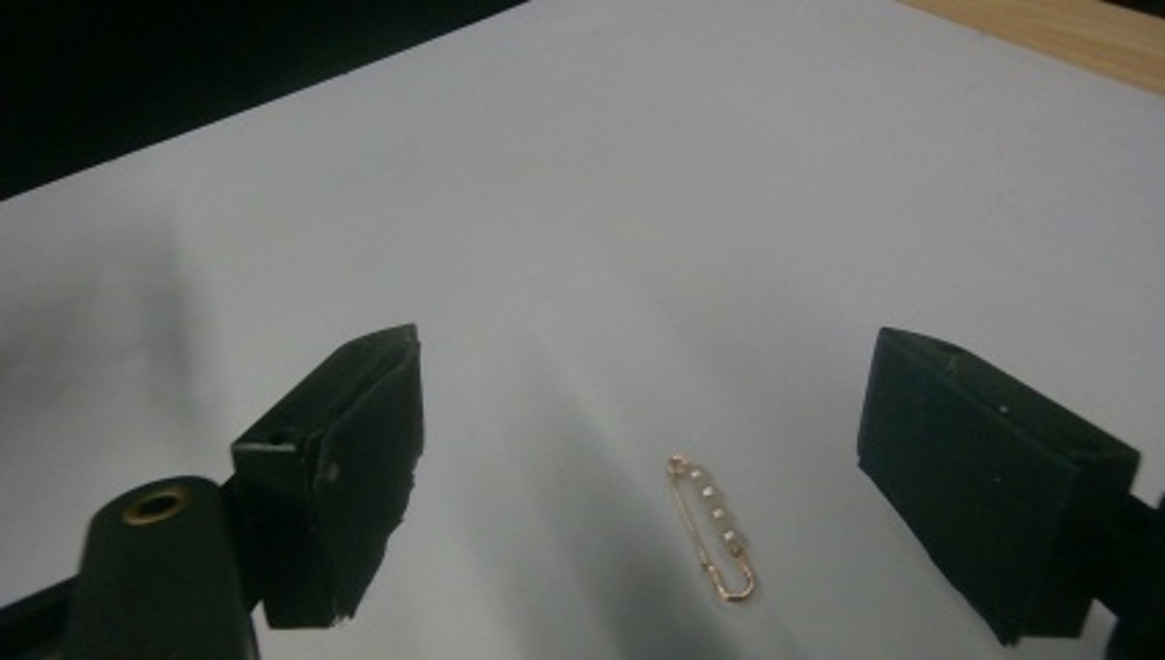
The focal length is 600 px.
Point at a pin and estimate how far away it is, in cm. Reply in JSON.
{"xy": [685, 471], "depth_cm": 15.9}
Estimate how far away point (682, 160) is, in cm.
24.1
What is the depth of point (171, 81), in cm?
31.4
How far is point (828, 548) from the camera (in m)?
0.142
